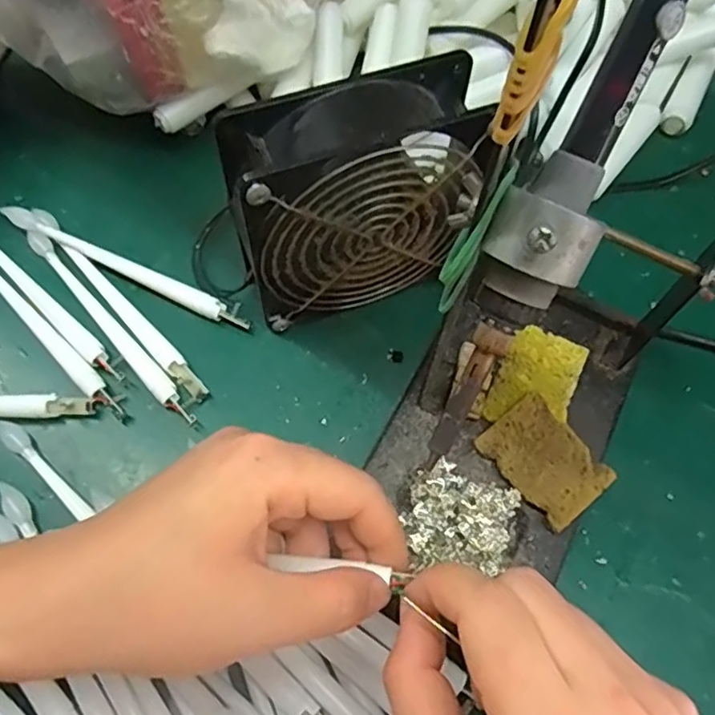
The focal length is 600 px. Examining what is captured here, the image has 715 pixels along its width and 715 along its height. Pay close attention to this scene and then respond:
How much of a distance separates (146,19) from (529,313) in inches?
9.69

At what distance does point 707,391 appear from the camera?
32.1 cm

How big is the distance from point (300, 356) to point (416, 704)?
18.6cm

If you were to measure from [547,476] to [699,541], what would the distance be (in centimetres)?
8.3

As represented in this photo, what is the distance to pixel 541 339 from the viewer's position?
31.6 centimetres

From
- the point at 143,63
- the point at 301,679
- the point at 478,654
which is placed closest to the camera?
the point at 478,654

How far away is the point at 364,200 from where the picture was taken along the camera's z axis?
0.259 meters

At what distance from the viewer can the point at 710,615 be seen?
278mm

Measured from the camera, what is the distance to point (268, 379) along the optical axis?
32.0cm

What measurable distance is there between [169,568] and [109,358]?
0.173m

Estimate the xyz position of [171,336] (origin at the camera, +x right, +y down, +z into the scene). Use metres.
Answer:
(-0.101, -0.012, 0.328)

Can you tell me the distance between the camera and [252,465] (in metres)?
0.189

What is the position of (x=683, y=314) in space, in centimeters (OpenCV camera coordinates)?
(18.1, -2.4, 33.5)

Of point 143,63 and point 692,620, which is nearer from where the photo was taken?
point 692,620

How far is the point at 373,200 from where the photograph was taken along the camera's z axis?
0.858 feet

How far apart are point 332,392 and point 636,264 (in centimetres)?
19.4

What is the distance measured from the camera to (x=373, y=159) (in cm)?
23.8

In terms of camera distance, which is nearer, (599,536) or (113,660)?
(113,660)

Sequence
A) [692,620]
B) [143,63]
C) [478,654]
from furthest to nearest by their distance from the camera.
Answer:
[143,63]
[692,620]
[478,654]

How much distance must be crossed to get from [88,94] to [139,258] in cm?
9.8

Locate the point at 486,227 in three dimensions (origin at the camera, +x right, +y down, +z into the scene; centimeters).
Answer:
(3.8, -3.9, 17.9)

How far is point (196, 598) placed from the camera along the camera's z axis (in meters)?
0.176
